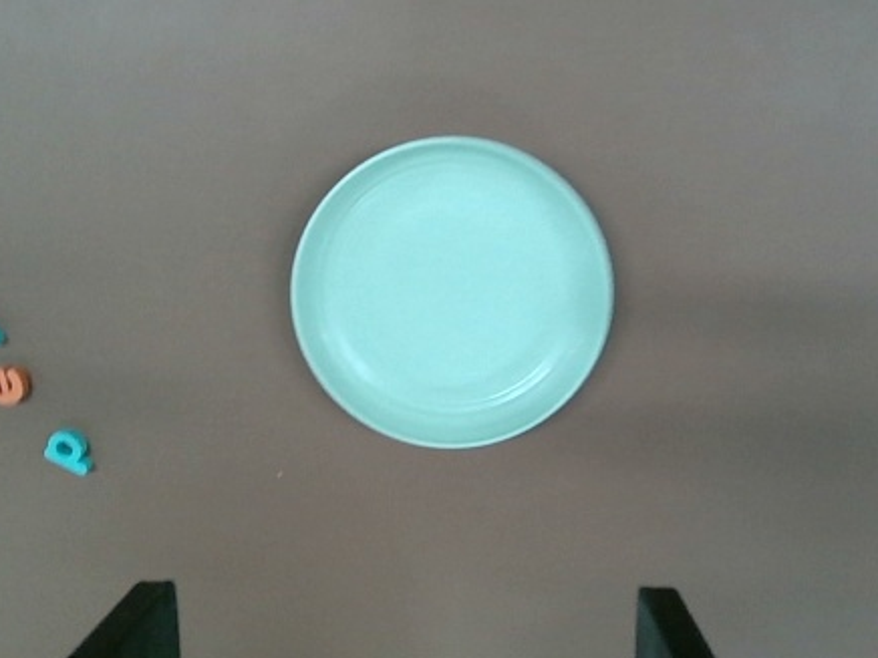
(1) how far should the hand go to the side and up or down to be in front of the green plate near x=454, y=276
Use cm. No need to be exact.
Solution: 1 centimetre to the right, 5 centimetres up.
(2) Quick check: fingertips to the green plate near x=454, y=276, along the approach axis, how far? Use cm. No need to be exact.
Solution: 35 centimetres.
